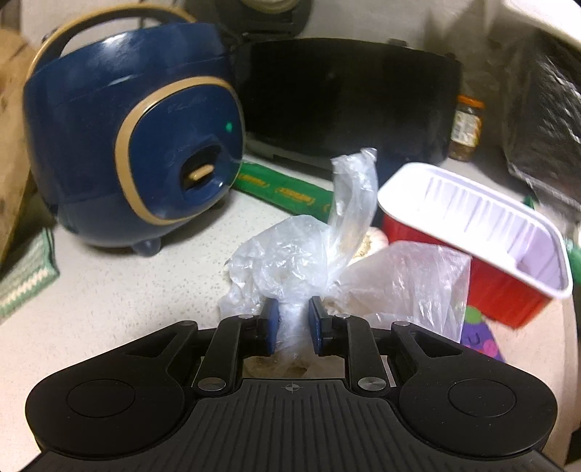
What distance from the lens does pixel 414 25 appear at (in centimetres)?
35.8

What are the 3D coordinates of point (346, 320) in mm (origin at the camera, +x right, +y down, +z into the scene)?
(21, 31, 101)

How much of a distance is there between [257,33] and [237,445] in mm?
469

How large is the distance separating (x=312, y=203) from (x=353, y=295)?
5.00 inches

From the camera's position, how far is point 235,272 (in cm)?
16.2

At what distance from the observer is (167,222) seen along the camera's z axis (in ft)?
0.623

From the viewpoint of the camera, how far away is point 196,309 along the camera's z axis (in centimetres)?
18.3

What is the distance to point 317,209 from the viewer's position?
0.800 ft

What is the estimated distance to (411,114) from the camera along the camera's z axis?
0.236 m

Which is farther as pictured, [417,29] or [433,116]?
[417,29]

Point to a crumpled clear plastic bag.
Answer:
(327, 261)

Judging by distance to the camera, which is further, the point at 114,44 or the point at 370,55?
the point at 370,55

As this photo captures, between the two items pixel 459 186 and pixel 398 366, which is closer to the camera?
pixel 398 366

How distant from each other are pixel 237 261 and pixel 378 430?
0.133m

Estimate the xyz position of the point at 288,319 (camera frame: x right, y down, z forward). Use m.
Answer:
(-0.001, 0.039, 0.129)

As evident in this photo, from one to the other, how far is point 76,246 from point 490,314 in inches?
15.63

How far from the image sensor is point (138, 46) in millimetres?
116

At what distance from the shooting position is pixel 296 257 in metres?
0.153
